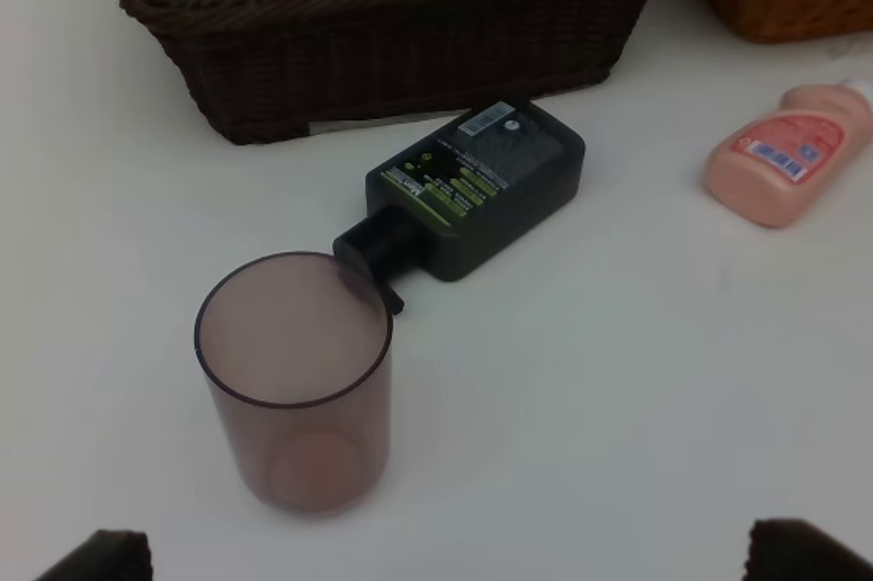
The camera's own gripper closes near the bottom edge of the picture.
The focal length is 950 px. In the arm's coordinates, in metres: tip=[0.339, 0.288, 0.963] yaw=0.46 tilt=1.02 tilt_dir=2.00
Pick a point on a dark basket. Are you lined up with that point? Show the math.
Dark basket: pixel (383, 54)
Going straight down, the gripper lands: below the picture
Error right in the picture ≈ -0.010 m
Error up in the picture ≈ 0.354 m
Picture right, in the arm's axes = (cos(yaw), sin(yaw)) = (cos(0.46), sin(0.46)) = (0.896, 0.444)
Picture up, in the arm's axes = (-sin(yaw), cos(yaw)) = (-0.444, 0.896)
Move = error right · picture right + error up · picture up = -0.010 · (0.896, 0.444) + 0.354 · (-0.444, 0.896) = (-0.166, 0.313) m
Target = tip + move = (0.339, 0.288) + (-0.166, 0.313) = (0.173, 0.601) m
Length of the move = √((-0.166)² + 0.313²) = 0.354 m
Lined up (within 0.02 m)? 0.354 ≥ 0.02, so no
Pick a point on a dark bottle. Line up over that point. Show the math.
Dark bottle: pixel (474, 188)
Going straight down, the gripper lands: below the picture
Error right in the picture ≈ 0.035 m
Error up in the picture ≈ 0.269 m
Picture right, in the arm's axes = (cos(yaw), sin(yaw)) = (cos(0.46), sin(0.46)) = (0.896, 0.444)
Picture up, in the arm's axes = (-sin(yaw), cos(yaw)) = (-0.444, 0.896)
Move = error right · picture right + error up · picture up = 0.035 · (0.896, 0.444) + 0.269 · (-0.444, 0.896) = (-0.088, 0.257) m
Target = tip + move = (0.339, 0.288) + (-0.088, 0.257) = (0.251, 0.545) m
Length of the move = √((-0.088)² + 0.257²) = 0.272 m
Lined up to begin with (within 0.02 m)? 0.272 ≥ 0.02, so no
